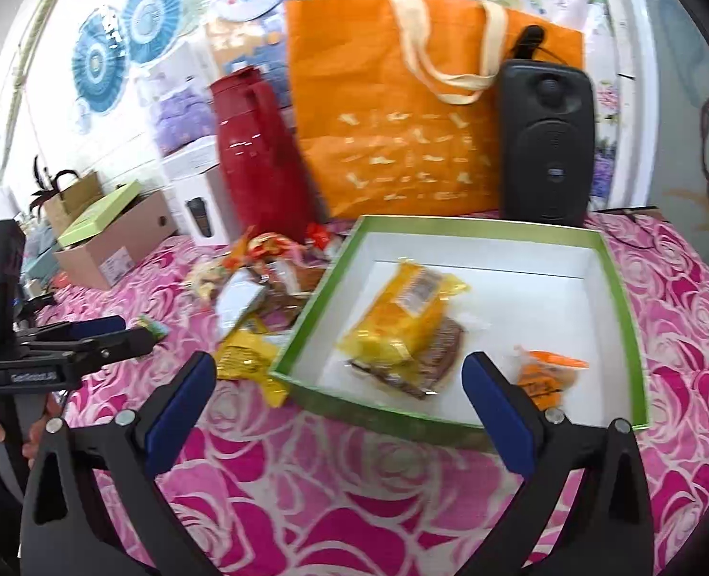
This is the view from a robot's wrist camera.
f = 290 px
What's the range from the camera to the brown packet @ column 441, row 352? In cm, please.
22.7
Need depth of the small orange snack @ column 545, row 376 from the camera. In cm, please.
17.5
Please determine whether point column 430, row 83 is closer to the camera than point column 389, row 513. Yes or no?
No.
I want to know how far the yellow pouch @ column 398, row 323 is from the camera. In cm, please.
21.0
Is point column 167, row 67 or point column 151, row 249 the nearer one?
point column 167, row 67
